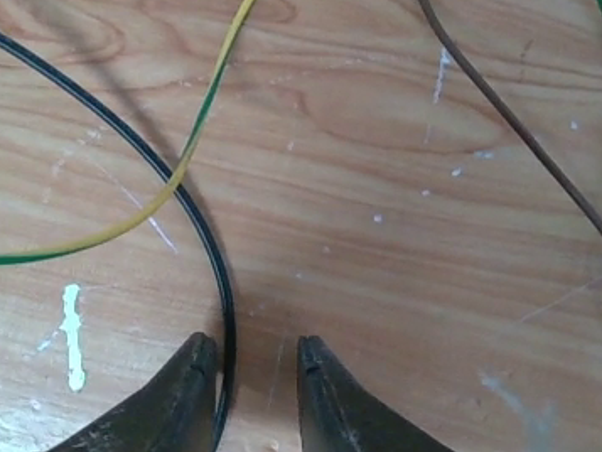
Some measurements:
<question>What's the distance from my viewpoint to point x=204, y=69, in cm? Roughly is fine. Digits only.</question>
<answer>14</answer>
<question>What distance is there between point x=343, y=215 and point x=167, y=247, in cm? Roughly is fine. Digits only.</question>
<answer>4</answer>
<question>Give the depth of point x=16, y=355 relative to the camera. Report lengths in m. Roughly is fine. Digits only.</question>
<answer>0.15</answer>
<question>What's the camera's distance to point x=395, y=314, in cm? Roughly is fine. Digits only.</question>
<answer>15</answer>
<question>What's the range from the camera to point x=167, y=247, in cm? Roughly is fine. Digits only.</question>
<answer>15</answer>
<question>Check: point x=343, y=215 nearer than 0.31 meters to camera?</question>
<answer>Yes.</answer>
